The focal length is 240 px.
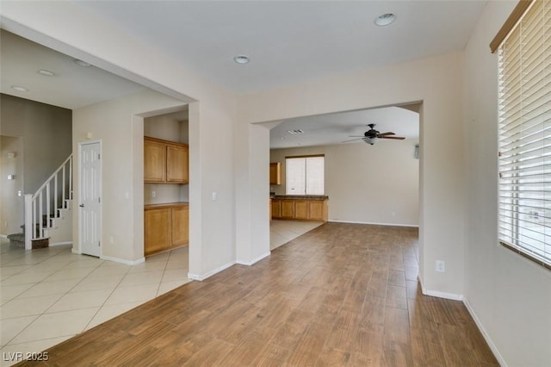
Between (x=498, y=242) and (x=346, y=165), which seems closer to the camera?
(x=498, y=242)

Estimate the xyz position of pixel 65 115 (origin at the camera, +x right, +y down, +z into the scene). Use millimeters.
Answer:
(-5388, -1752, 6207)

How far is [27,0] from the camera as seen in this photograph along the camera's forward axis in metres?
1.71

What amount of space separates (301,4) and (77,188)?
198 inches

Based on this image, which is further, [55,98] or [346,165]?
[346,165]

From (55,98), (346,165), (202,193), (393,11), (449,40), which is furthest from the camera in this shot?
(346,165)

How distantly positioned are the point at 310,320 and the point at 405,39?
9.73 ft

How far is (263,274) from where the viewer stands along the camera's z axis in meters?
3.55

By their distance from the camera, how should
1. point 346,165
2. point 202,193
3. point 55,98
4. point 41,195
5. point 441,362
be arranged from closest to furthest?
point 441,362 → point 202,193 → point 55,98 → point 41,195 → point 346,165

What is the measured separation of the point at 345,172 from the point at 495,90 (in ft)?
21.7

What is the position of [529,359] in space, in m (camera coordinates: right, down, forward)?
(1.45, 1.01, 1.39)

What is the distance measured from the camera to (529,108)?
4.82 ft

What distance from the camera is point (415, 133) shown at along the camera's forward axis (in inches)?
267

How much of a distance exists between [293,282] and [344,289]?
67 cm

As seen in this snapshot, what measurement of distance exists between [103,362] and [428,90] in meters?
4.02

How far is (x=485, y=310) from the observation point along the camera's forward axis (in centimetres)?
203

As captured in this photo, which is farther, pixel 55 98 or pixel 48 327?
pixel 55 98

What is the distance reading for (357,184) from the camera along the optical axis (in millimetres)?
8281

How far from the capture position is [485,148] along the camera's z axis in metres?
2.10

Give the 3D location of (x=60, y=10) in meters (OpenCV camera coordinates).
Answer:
(-1.68, -1.35, 1.90)

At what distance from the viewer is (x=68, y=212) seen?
17.7 feet

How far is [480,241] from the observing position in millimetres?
2178

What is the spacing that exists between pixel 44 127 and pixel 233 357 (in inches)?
284
